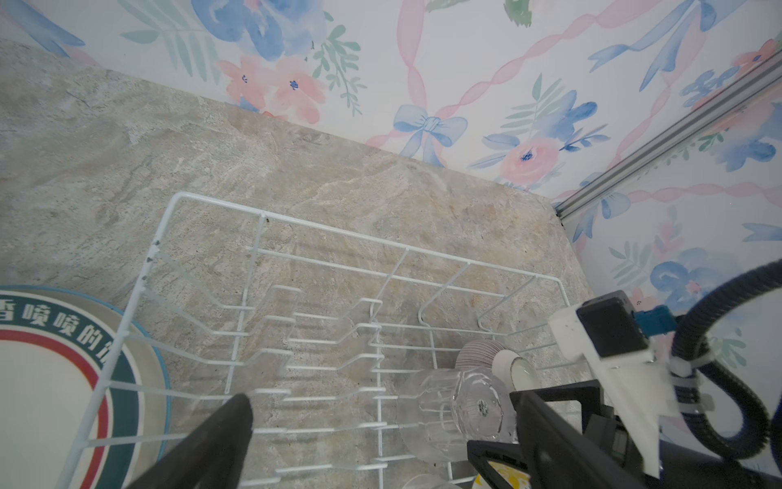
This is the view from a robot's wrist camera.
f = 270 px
When the dish rack at column 291, row 311 is moved over to the plate at column 74, row 338, does it end up farther from the camera or closer to it? closer
For the dish rack at column 291, row 311, the stationary target, which direction must the plate at column 74, row 338 be moved horizontally in the image? right
